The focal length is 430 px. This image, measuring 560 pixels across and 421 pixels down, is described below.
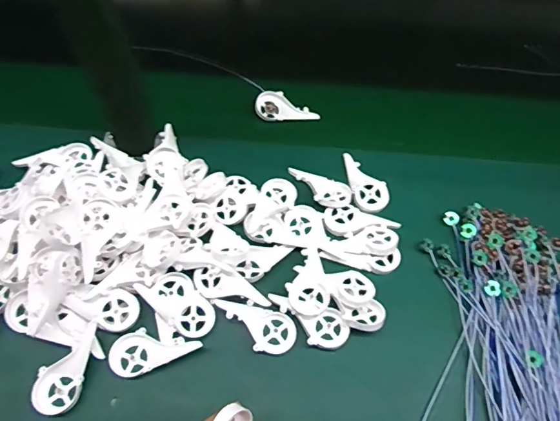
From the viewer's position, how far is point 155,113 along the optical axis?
0.615 metres

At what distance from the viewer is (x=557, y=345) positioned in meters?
0.477

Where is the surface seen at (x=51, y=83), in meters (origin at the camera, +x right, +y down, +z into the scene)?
(-0.463, -0.258, 0.878)

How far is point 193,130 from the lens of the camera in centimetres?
62.8

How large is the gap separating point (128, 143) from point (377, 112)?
0.372 metres

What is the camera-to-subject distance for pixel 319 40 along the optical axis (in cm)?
147.3

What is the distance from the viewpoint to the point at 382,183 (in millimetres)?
579

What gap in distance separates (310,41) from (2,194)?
120.9cm

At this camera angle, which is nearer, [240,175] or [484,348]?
[484,348]

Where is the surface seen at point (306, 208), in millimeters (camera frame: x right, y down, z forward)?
(34, -2, 558)

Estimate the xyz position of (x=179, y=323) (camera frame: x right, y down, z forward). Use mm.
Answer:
(-108, 122, 465)

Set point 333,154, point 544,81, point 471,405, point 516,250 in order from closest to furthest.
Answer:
point 471,405, point 516,250, point 333,154, point 544,81

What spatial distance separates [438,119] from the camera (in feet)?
2.147

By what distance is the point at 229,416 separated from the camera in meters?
0.328

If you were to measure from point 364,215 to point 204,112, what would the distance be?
10.97 inches

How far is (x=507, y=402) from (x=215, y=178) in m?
0.415

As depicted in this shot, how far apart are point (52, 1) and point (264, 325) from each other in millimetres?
1481

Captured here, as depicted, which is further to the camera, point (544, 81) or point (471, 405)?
point (544, 81)

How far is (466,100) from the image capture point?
0.671 m

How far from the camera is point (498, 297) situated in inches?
19.50

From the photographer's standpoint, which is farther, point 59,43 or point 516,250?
point 59,43

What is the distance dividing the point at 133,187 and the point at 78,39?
1.335 m

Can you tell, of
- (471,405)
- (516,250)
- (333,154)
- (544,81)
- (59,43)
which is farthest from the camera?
(59,43)
